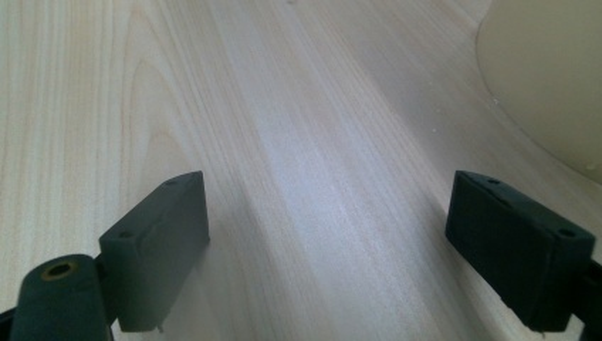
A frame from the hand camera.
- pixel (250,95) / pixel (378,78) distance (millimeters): 57
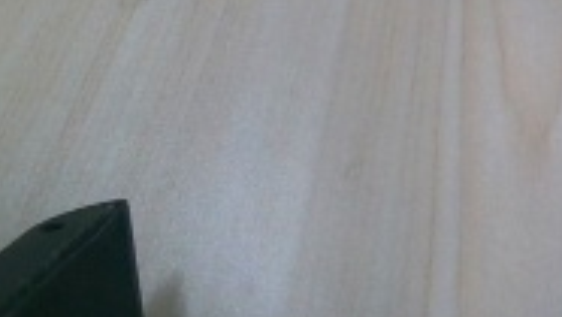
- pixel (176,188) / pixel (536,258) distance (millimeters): 60
